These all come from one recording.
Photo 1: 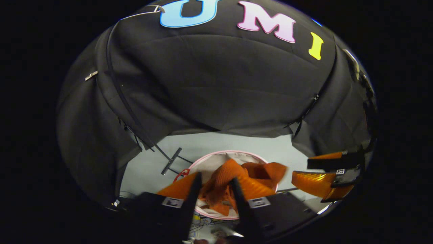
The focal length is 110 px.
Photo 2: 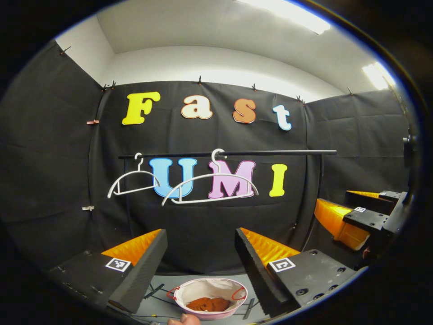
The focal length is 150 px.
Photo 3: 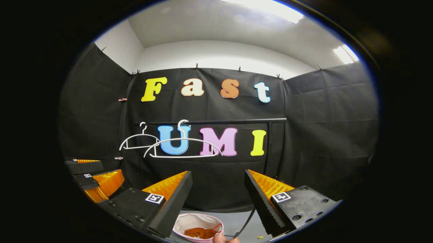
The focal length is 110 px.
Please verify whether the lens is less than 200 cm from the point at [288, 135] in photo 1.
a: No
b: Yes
b
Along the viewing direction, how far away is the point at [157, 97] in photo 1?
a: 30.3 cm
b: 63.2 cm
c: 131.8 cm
b
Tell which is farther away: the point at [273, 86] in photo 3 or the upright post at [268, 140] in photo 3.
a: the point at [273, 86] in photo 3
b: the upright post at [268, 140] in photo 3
a
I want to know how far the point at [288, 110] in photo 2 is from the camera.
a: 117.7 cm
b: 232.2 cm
a
